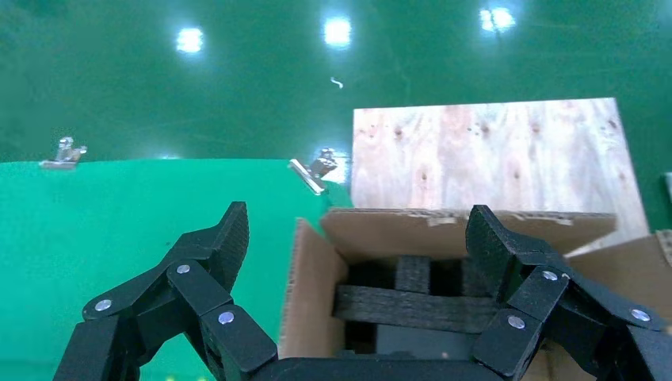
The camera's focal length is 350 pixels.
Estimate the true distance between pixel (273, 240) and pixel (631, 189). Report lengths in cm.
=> 52.5 centimetres
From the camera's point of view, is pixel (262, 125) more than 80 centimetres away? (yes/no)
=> No
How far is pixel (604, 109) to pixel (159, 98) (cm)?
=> 78.4 centimetres
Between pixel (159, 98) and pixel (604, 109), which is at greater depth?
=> Pixel (159, 98)
